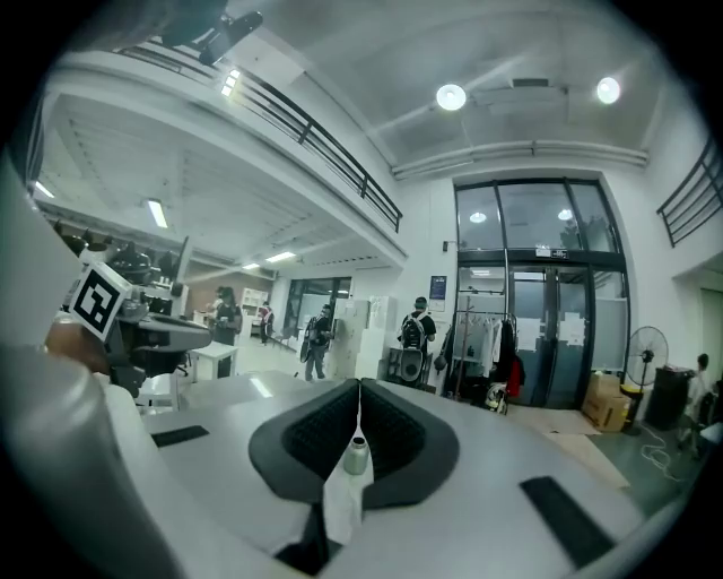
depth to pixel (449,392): 2.35 m
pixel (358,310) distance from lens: 3.49 m
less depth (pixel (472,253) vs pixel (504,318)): pixel (504,318)
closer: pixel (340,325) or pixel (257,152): pixel (257,152)
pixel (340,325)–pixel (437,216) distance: 3.14 m
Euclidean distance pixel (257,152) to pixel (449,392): 3.90 m
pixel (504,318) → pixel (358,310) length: 2.69 m
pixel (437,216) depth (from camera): 3.25 m
